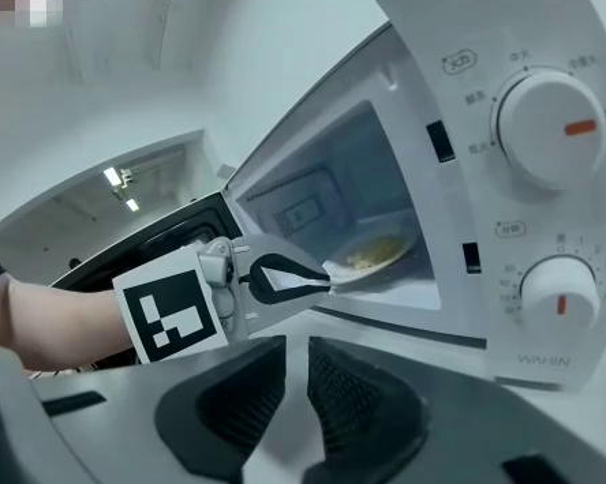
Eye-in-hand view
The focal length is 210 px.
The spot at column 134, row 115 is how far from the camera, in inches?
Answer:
65.8 in, roughly.
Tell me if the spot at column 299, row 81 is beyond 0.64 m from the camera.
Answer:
yes
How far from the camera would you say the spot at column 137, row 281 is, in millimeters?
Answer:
I'd say 114 mm.
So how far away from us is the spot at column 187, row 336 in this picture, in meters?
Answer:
About 0.128 m from the camera.
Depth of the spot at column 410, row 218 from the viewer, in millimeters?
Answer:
Estimated at 361 mm.
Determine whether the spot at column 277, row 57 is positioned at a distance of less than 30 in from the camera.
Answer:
no
